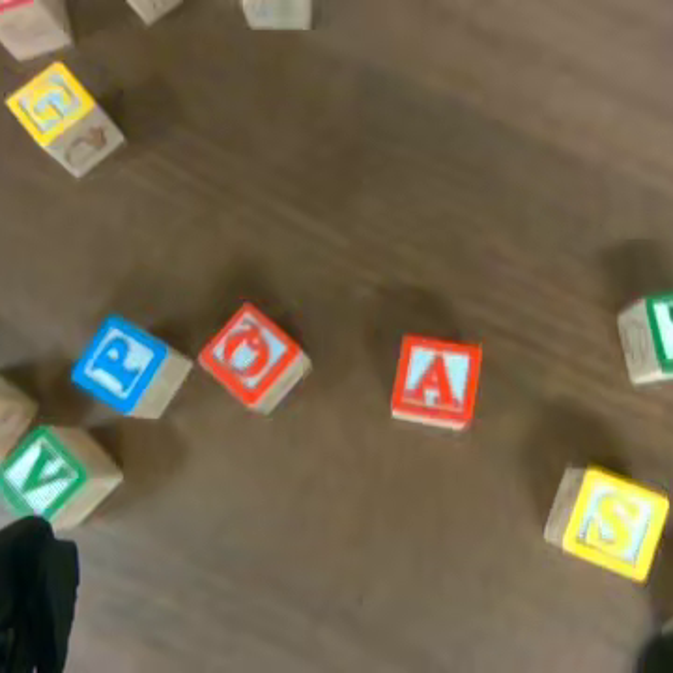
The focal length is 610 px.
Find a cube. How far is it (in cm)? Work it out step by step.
Position in the image: (436, 380)
Endpoints: (394, 374), (477, 389)
Size in pixels = √((477 − 394)² + (389 − 374)²) = 84 px
True size ≈ 3.1 cm
Depth = focal length × true size / size in pixels = 610 × 3.1 / 84 = 22.5 cm
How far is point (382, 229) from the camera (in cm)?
27.5
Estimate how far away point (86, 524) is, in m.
0.258
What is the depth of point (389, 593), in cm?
24.3
